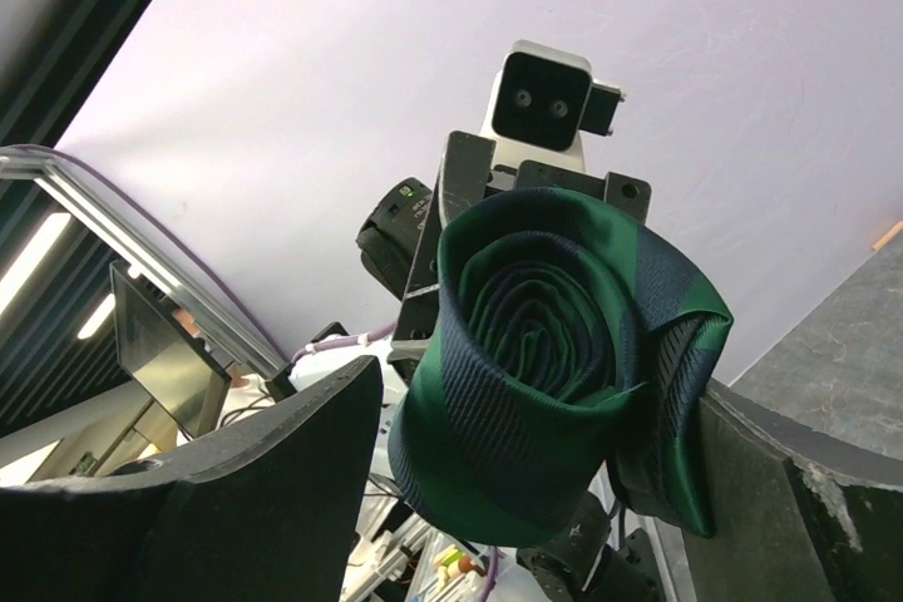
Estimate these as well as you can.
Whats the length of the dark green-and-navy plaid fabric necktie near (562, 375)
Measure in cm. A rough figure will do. 10 cm
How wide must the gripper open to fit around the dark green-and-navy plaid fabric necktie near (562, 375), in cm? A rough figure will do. 7 cm
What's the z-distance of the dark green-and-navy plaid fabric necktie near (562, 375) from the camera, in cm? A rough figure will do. 14 cm
